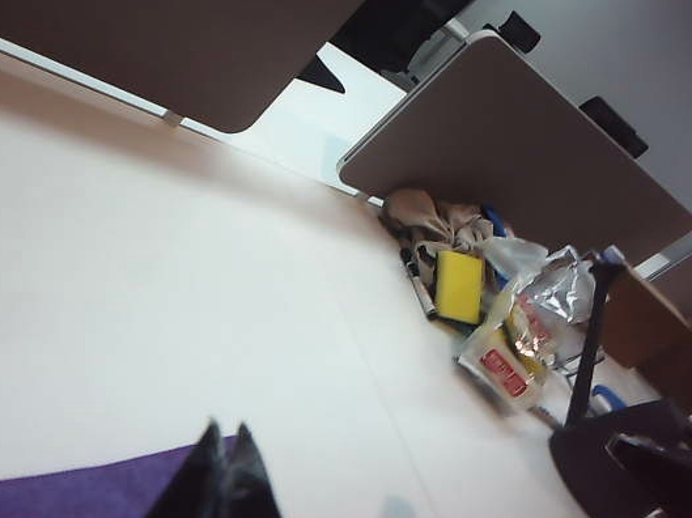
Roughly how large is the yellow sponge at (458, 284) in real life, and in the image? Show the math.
Real size ~ 10.1 cm
Edge pixels: (456, 320), (460, 254)
Size in the image = sqrt((460 - 456)**2 + (320 - 254)**2) = 66 px
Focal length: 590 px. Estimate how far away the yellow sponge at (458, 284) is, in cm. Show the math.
Depth = focal length * real size / size in the image = 590 * 10.1 / 66 = 90.3 cm
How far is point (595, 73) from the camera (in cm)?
411.3
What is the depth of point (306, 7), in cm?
67.9
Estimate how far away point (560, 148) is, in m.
1.05
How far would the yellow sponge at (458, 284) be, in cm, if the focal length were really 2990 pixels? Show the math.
Depth = focal length * real size / size in the image = 2990 * 10.1 / 66 = 457.6 cm
